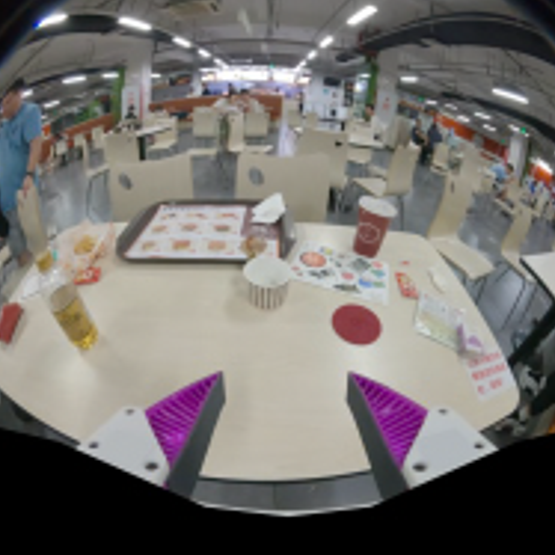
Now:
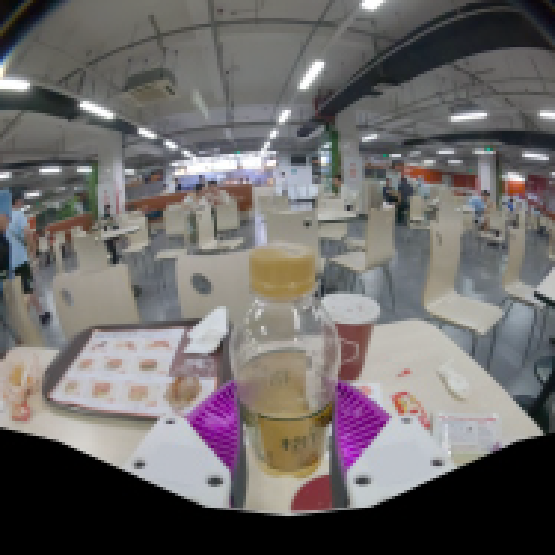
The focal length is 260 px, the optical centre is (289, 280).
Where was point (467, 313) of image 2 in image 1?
[463, 257]
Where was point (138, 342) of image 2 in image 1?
[207, 213]
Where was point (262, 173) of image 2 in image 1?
[293, 87]
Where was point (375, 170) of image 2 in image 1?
[408, 109]
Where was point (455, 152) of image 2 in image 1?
[491, 119]
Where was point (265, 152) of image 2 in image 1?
[299, 69]
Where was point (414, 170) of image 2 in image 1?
[446, 120]
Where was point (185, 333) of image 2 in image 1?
[248, 209]
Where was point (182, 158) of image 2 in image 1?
[212, 65]
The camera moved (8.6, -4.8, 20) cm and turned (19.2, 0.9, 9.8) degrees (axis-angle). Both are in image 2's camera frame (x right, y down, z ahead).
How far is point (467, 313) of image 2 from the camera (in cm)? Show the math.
Match in image 1: (463, 257)
Lens distortion: too large to triangulate
Estimated depth: about 114.2 cm
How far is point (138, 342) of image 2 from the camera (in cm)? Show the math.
Match in image 1: (207, 213)
Lens distortion: too large to triangulate
Estimated depth: about 48.6 cm
